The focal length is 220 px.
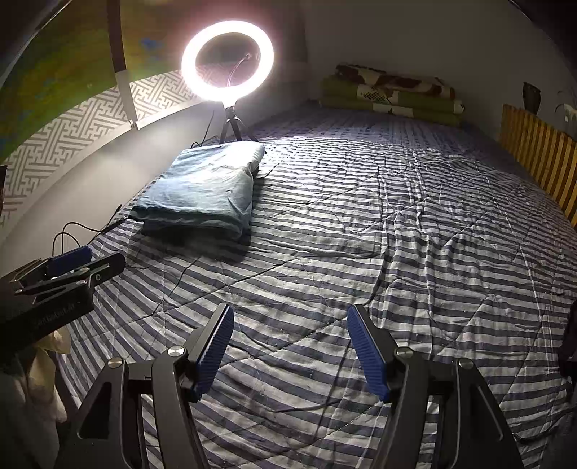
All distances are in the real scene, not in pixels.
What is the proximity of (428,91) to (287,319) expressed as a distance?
4.467ft

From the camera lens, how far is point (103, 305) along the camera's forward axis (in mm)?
273

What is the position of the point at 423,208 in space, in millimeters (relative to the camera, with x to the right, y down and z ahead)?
(240, -69, 343)

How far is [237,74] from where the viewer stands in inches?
19.42

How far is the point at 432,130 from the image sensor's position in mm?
740

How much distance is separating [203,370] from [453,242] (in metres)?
0.353

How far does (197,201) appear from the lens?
13.58 inches

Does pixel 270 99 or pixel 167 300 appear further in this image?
pixel 270 99

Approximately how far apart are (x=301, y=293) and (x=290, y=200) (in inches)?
8.03

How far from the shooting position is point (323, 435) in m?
0.141

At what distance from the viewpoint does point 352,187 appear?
0.412 m

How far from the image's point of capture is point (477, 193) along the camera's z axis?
0.358m

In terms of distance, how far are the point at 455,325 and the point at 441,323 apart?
0.81 inches

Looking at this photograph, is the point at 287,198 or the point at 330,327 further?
the point at 287,198

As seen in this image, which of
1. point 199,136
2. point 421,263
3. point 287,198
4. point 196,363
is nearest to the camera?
point 196,363

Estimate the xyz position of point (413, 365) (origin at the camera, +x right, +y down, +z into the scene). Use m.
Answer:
(0.043, 0.041, 0.060)

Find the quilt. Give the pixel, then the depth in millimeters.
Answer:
[415,235], 294 millimeters

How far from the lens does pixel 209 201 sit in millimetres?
340
